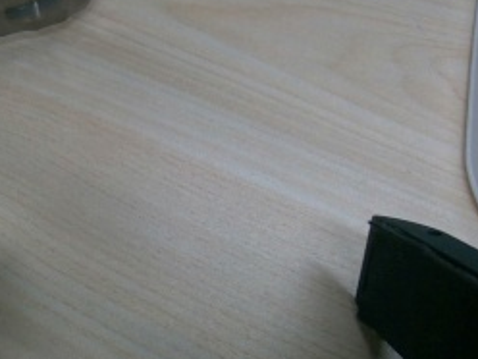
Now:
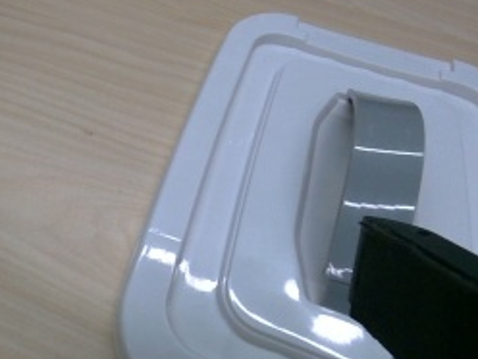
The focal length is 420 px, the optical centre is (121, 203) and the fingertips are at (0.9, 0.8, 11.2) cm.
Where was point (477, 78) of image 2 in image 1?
out of view
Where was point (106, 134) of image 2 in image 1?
out of view
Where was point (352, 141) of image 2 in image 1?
out of view
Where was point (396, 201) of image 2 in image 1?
out of view
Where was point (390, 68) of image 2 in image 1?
out of view
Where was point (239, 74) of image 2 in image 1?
out of view
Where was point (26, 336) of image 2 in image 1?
[341, 197]
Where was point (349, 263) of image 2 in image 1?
out of view
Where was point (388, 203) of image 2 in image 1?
out of view
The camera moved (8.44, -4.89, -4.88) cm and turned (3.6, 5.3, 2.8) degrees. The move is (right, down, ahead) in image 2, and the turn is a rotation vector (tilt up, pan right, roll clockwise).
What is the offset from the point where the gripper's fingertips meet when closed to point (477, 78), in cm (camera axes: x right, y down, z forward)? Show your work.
In image 1: out of view, so can't triangulate
Estimated depth ≈ 23.7 cm
Right of the camera ≈ 20.3 cm
Down from the camera ≈ -7.2 cm
Offset = (right, down, depth) - fingertips = (20.3, -7.2, 23.7) - (0.9, 0.8, 11.2) = (19.4, -8.0, 12.5) cm
If I closed now, would that point be between the fingertips? no
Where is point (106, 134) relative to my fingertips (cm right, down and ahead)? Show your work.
In image 1: out of view, so can't triangulate
Estimated depth ≈ 21.8 cm
Right of the camera = (x - centre x) · depth / focal length = (106 - 121) · 21.8 / 420 = -0.8 cm
Down from the camera = (y - centre y) · depth / focal length = (134 - 203) · 21.8 / 420 = -3.6 cm
Offset = (right, down, depth) - fingertips = (-0.8, -3.6, 21.8) - (0.9, 0.8, 11.2) = (-1.7, -4.4, 10.6) cm
If I closed now, would that point be between the fingertips? no
